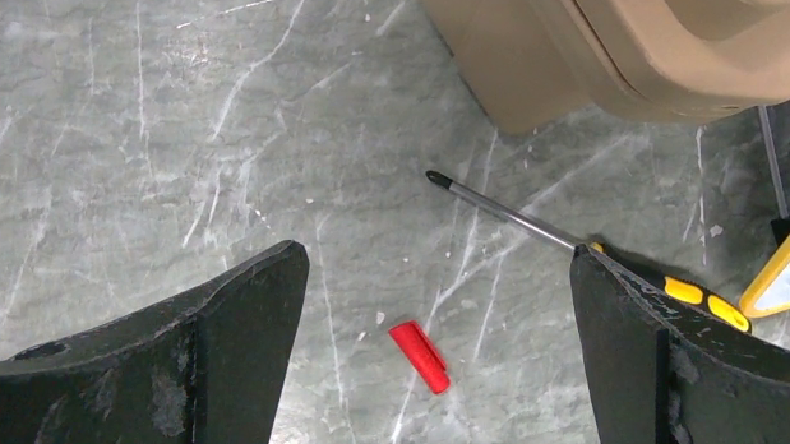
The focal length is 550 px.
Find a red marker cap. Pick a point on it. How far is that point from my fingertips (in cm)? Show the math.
Where the fingertips would meet: at (436, 255), depth ≈ 14.9 cm
Red marker cap: at (417, 347), depth ≈ 28.5 cm
Forward = object depth - fingertip depth = 28.5 - 14.9 = 13.6 cm
Right of the fingertips ≈ -1.5 cm
Down from the fingertips ≈ 6.4 cm
Distance = √(forward² + right² + down²) = √(13.6² + (-1.5)² + 6.4²) = 15.1 cm
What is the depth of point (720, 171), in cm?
33.6
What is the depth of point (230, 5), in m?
0.289
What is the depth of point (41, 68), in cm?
27.0
